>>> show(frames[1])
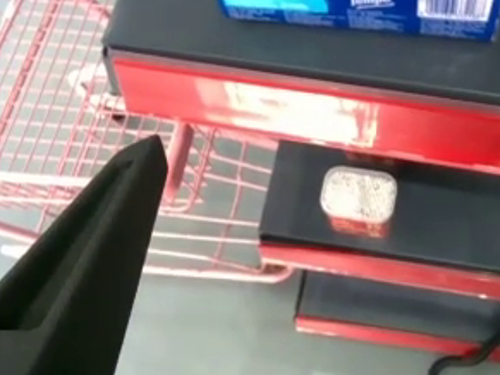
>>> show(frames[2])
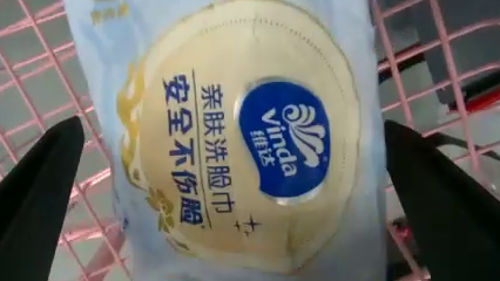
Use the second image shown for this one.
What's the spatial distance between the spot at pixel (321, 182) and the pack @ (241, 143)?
0.020 meters

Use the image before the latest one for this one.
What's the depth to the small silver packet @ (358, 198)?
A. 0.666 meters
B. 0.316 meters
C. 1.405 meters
A. 0.666 meters

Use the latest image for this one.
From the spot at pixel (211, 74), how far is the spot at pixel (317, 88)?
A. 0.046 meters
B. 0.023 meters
B. 0.023 meters

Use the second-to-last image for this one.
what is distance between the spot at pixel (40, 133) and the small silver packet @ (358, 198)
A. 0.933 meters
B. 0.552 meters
A. 0.933 meters

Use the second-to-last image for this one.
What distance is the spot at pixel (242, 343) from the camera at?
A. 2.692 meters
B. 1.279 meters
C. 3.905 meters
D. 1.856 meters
B. 1.279 meters

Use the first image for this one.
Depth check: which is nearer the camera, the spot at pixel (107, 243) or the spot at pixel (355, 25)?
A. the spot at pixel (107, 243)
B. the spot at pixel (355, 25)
A. the spot at pixel (107, 243)

